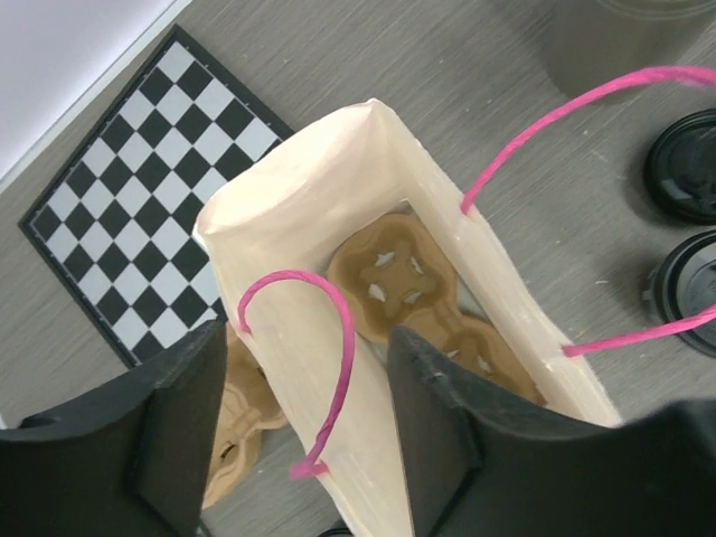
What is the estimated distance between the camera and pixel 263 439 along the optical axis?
1.649 feet

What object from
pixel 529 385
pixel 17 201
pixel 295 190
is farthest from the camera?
pixel 17 201

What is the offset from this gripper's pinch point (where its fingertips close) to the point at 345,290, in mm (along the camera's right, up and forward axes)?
(3, -2, 311)

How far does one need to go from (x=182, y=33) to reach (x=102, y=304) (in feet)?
1.077

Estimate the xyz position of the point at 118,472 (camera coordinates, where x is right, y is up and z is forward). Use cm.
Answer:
(-3.4, -2.9, 6.5)

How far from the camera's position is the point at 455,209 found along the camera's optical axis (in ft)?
0.737

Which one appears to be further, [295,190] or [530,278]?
[530,278]

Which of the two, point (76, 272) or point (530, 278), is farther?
point (76, 272)

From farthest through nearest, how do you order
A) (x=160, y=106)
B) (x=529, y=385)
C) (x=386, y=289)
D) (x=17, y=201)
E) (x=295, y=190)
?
1. (x=17, y=201)
2. (x=160, y=106)
3. (x=386, y=289)
4. (x=529, y=385)
5. (x=295, y=190)

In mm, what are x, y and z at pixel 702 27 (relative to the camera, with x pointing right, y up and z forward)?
(236, 166, 355)

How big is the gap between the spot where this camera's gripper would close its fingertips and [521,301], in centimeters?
10.9

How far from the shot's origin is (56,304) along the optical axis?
565mm

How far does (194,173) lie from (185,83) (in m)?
0.107

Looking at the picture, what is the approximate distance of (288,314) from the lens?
27.3 cm

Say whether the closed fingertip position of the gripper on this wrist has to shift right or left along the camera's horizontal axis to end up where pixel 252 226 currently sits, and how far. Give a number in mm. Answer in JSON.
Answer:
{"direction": "left", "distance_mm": 42}

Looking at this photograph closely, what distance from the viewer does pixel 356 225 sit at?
1.401ft

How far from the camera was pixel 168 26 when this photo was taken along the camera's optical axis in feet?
1.824

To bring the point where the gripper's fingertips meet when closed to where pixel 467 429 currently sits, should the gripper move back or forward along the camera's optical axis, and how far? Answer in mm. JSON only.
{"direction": "back", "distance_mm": 71}

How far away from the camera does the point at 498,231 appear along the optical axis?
0.472 meters

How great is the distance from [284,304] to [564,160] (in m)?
0.321

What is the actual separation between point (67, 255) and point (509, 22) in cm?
54.5

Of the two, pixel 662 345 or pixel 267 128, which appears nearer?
pixel 662 345

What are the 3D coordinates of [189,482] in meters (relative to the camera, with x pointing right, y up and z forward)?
(-0.038, -0.048, 0.105)

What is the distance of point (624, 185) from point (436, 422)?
0.433m

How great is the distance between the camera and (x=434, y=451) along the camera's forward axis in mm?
96

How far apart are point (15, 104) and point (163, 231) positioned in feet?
0.822

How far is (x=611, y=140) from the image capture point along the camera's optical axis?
1.500 ft
